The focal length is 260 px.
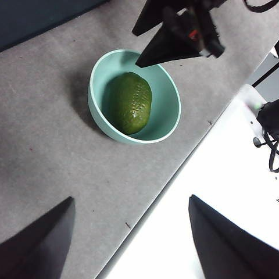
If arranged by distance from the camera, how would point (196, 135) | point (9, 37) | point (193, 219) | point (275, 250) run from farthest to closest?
point (196, 135) → point (9, 37) → point (193, 219) → point (275, 250)

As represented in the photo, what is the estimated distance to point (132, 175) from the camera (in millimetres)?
339

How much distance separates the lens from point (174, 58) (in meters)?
0.300

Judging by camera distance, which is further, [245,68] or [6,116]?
[245,68]

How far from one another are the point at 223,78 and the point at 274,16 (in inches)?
12.32

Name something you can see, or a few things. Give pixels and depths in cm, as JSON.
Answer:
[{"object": "avocado", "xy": [130, 103], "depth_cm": 31.4}]

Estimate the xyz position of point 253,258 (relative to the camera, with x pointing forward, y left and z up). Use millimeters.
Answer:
(73, -31, -33)

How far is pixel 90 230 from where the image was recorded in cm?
29.3

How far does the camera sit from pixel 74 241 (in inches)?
11.08

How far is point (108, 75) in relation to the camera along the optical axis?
0.341m

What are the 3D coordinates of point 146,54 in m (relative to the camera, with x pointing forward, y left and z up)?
(0.305, -0.008, 0.098)

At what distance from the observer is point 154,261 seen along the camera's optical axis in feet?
1.043

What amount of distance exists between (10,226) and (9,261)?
0.692 feet

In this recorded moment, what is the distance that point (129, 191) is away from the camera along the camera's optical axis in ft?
1.083

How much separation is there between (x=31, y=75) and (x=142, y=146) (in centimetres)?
16.5

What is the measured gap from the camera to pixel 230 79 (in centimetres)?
49.8

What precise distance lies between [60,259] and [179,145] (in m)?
0.306

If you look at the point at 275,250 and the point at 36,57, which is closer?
the point at 275,250
